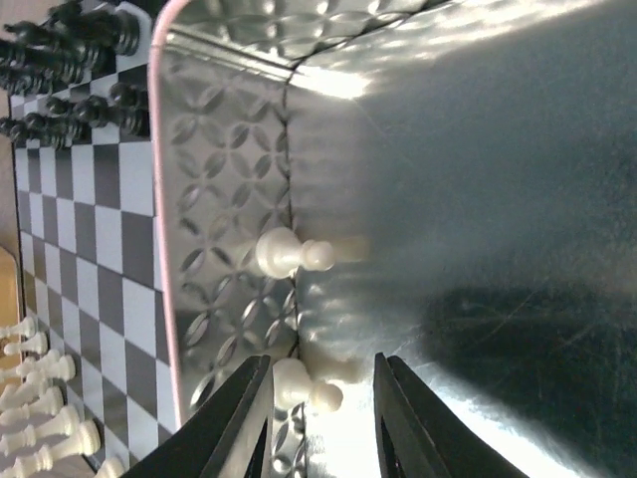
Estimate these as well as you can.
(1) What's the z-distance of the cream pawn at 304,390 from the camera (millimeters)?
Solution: Around 120 mm
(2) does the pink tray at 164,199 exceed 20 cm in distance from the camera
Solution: No
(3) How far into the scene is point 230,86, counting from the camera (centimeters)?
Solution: Around 11 cm
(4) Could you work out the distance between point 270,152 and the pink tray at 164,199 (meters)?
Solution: Around 0.04 m
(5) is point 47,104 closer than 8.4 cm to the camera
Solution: No
